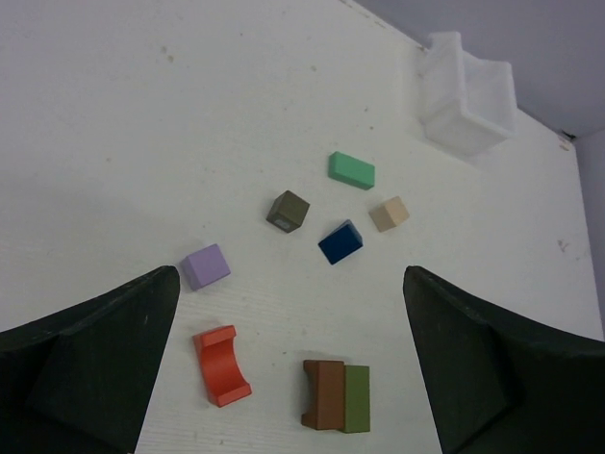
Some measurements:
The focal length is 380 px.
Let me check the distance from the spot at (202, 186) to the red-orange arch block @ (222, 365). That's roughly 168 mm.
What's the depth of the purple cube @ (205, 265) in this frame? It's roughly 318 mm from the lens.
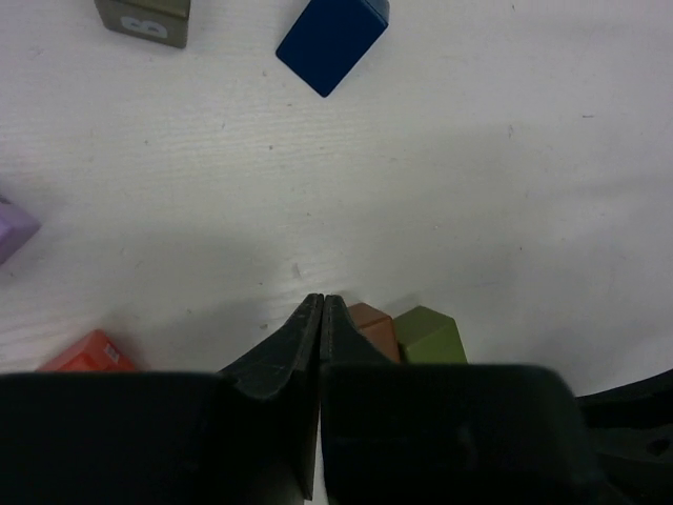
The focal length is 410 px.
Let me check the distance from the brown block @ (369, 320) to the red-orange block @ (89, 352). That's roughly 108 mm.
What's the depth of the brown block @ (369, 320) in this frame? It's roughly 182 mm from the lens.
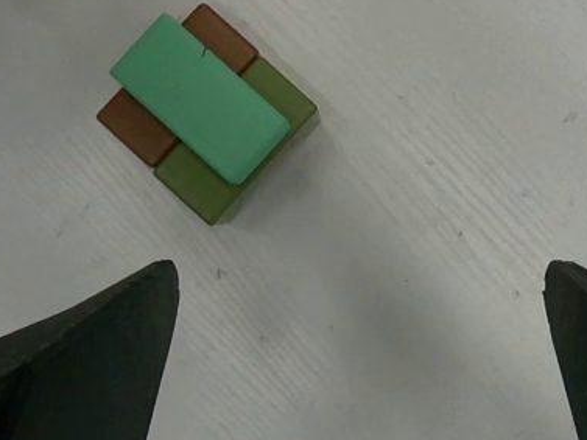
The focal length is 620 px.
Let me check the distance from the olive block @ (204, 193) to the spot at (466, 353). That's roughly 123 mm.
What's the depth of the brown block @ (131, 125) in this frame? It's roughly 233 mm from the lens.
